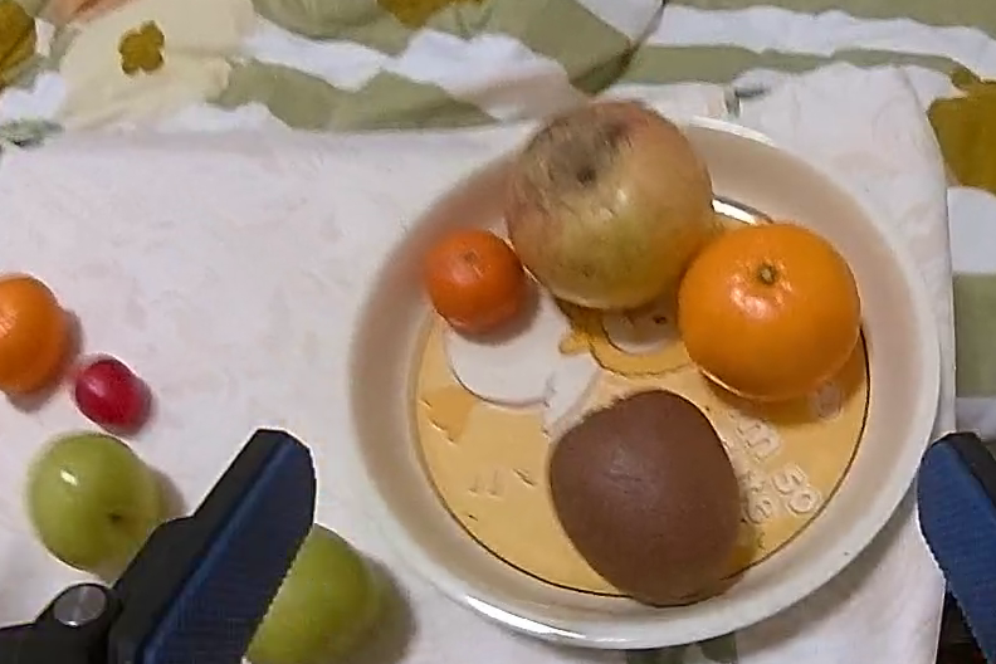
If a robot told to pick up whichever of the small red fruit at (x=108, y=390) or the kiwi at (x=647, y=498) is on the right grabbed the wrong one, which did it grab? the small red fruit
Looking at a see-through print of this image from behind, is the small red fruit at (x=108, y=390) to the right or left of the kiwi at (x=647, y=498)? right
